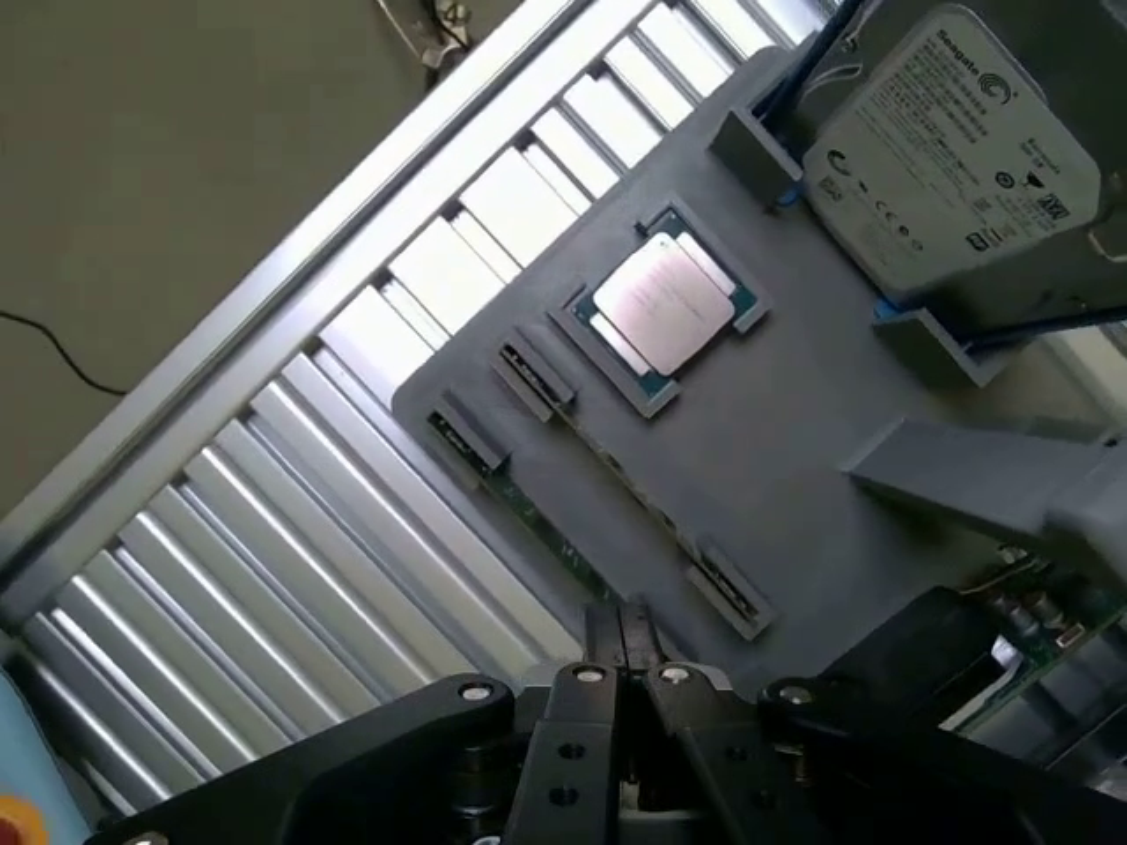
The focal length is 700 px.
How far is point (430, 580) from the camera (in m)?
0.288
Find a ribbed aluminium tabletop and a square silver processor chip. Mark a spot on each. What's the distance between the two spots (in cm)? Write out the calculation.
Ribbed aluminium tabletop: pixel (354, 477), depth ≈ 28.7 cm
Square silver processor chip: pixel (668, 308), depth ≈ 25.6 cm
Gap across the image ≈ 14.1 cm
Depth gap = 28.7 - 25.6 = 3.1 cm
Total distance = √(gap across the image² + depth gap²) = √(14.1² + 3.1²) = 14.4 cm
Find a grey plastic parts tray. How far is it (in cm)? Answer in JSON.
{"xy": [828, 405], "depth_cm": 27.0}
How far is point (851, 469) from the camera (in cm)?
27.0
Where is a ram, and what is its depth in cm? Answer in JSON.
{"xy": [553, 536], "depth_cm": 26.5}
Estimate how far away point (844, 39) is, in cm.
17.9
